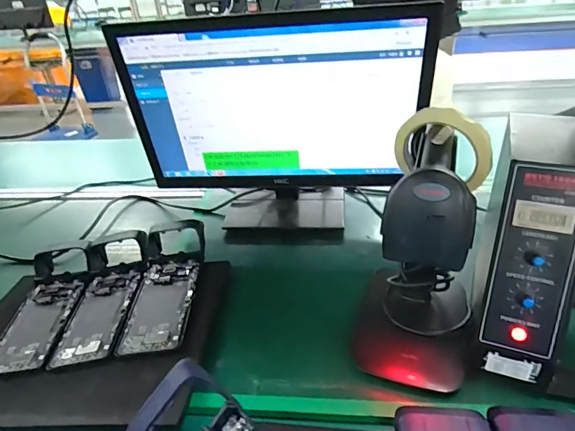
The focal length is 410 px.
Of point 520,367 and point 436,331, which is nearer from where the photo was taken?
point 520,367

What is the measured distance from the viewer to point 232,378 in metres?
0.45

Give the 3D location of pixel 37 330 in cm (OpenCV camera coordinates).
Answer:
(-32.2, 14.8, 52.2)

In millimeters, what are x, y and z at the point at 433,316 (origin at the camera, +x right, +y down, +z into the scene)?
(173, 120, 480)

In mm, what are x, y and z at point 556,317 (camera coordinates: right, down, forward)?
(249, 95, 376)

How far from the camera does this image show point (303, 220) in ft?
2.47

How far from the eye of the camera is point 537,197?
36.9cm

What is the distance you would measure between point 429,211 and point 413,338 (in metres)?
0.20

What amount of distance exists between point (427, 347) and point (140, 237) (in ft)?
1.42

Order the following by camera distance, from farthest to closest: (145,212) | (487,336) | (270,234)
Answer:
(145,212)
(270,234)
(487,336)

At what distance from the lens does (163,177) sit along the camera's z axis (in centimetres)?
71.0

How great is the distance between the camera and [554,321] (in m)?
0.38

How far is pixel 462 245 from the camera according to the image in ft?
1.06

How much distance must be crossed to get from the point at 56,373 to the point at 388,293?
1.339ft

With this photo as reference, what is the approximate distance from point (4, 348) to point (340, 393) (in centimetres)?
41.4

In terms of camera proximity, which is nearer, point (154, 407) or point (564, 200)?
point (154, 407)

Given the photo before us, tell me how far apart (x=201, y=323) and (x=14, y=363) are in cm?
22.3

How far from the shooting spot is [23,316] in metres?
0.55

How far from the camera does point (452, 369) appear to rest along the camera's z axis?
432mm

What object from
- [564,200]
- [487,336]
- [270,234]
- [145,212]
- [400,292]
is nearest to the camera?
[564,200]

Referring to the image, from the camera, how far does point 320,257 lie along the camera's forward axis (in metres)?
0.66

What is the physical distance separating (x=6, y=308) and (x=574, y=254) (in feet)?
2.30
